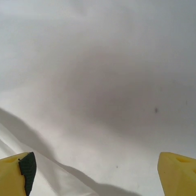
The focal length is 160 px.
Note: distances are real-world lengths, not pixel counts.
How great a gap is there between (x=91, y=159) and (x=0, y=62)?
0.125 meters

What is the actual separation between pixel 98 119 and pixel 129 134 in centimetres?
3.3

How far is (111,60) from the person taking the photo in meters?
0.155

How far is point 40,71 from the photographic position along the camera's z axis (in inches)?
5.90

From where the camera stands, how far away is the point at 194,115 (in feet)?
0.521

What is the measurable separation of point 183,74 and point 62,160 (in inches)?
5.67

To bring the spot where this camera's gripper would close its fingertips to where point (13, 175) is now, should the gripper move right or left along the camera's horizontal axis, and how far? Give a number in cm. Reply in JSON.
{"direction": "left", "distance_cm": 3.7}

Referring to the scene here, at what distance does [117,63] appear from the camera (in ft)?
0.509

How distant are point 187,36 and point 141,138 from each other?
11.0cm

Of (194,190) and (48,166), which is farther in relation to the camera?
(48,166)

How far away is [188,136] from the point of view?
158 mm

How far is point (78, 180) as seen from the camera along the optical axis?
0.150 meters

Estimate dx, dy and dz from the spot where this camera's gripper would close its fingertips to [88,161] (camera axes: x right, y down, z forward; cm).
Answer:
(-0.8, 2.4, 5.8)

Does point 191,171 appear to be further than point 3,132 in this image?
No

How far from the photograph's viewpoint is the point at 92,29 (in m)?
0.154

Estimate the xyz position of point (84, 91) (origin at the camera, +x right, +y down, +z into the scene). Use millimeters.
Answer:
(-13, -6, 152)

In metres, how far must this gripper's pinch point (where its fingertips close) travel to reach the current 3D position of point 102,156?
0.063

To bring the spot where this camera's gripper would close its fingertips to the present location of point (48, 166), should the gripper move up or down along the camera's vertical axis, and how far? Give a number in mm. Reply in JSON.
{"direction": "down", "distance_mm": 27}

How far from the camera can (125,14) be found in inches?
6.16

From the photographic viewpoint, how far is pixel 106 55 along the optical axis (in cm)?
15.5

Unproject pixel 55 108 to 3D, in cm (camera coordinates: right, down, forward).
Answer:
(-4.0, 1.0, 15.0)

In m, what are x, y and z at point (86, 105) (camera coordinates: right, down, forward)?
(-0.011, 0.008, 0.152)

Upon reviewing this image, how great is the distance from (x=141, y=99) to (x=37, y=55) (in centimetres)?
10.8

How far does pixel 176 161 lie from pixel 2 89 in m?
0.150

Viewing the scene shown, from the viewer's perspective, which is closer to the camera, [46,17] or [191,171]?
[191,171]
